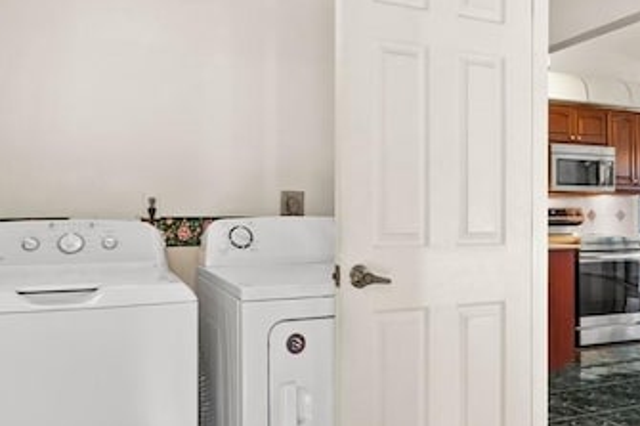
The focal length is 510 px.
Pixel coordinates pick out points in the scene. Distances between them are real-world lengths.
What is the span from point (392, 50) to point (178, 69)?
1130mm

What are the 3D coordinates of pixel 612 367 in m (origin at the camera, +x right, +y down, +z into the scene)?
(2.05, 1.11, 3.93)

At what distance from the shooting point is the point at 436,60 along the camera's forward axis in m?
1.62

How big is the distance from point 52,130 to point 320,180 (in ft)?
4.13

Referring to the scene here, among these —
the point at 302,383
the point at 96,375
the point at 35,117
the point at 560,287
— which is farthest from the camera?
the point at 560,287

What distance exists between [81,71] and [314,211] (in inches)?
49.0

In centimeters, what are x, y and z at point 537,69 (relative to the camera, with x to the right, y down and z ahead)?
(72, -49, 184)

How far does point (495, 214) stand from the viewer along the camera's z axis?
5.70ft

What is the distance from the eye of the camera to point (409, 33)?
158 cm

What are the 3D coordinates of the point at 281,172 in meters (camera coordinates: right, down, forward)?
(-0.20, -0.20, 2.48)

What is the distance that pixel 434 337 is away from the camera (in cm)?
162

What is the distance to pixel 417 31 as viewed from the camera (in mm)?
1591

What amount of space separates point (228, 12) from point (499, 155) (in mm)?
1410

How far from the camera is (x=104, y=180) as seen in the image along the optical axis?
2130mm

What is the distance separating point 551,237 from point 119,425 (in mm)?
3932

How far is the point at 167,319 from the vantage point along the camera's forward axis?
4.25 feet

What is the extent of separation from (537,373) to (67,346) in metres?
1.52

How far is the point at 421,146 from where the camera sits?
1.60 meters

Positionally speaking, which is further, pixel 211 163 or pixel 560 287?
pixel 560 287

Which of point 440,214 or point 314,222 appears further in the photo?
point 314,222

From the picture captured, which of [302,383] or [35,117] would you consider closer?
[302,383]

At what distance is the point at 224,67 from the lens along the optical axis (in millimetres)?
2354

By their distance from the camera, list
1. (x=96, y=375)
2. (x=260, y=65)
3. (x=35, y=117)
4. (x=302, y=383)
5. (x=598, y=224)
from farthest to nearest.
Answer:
(x=598, y=224) > (x=260, y=65) > (x=35, y=117) > (x=302, y=383) > (x=96, y=375)
